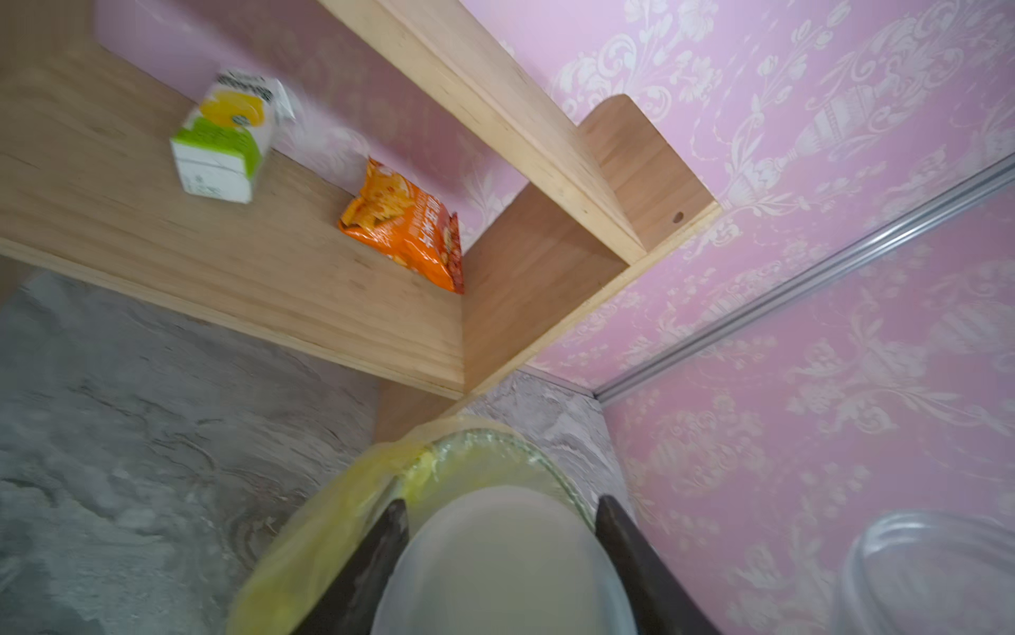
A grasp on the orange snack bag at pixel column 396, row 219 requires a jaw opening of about 9 cm.
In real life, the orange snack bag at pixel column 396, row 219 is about 13 cm long.
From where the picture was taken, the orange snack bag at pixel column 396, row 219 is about 37 cm away.
